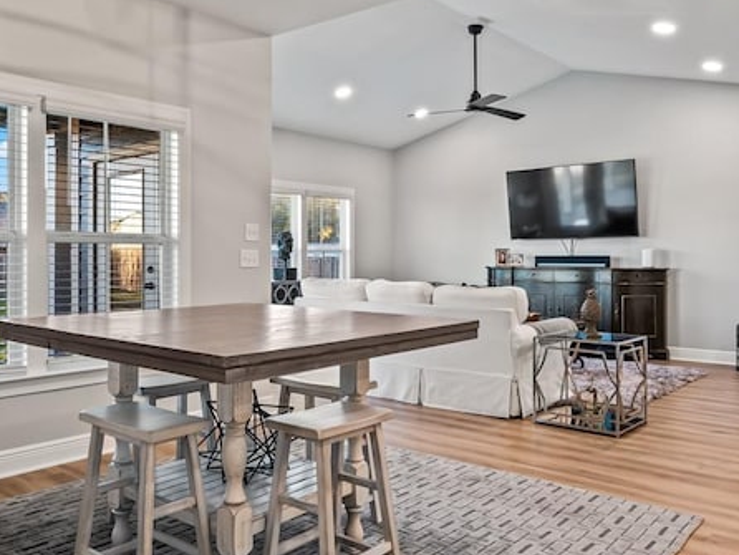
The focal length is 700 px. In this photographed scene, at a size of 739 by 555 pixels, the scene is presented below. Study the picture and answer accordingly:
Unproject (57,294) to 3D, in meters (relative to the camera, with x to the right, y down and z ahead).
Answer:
(-1.74, 0.09, 3.85)

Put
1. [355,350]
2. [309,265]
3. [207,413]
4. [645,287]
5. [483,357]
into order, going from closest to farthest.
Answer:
[355,350] < [207,413] < [483,357] < [645,287] < [309,265]

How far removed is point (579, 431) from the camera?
461cm

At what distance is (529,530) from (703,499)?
1.02 m

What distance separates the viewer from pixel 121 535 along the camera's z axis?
2662mm

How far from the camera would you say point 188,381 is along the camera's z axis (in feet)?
10.3

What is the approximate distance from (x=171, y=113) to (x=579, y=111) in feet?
19.2

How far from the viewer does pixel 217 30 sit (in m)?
4.52

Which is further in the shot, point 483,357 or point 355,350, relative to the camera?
point 483,357

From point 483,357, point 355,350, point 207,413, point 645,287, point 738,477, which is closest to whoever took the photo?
point 355,350

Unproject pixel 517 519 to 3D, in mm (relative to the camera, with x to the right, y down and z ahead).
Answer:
(644, 1051, 3091)

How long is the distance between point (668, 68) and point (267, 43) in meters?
4.49

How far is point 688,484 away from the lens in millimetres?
3603

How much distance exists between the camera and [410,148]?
10217 mm

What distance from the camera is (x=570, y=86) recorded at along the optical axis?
8644 millimetres

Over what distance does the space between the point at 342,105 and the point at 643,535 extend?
6.45m

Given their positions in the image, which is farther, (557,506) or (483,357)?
(483,357)

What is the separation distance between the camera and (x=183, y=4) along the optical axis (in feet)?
13.9

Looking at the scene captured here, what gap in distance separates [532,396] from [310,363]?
3.41 metres

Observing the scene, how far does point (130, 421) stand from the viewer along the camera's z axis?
7.38 feet

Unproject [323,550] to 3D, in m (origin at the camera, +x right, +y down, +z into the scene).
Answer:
(-0.14, 0.83, 2.15)

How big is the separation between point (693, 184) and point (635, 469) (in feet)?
16.1
